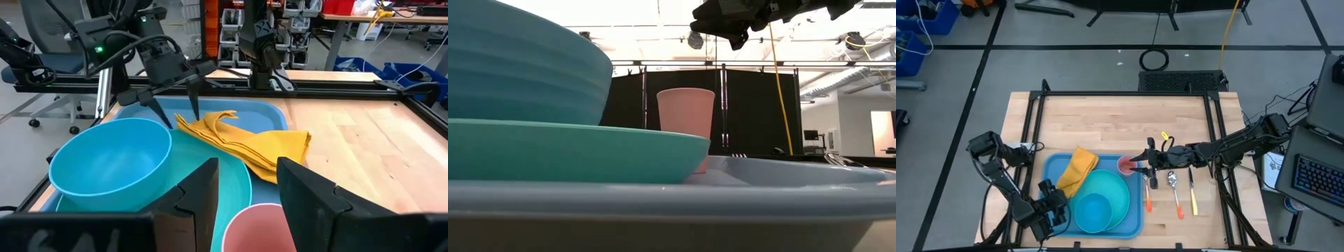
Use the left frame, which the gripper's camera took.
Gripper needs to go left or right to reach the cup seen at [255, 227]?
For the cup seen at [255, 227], it's right.
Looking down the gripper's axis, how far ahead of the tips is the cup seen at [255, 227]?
Still 7.7 cm.
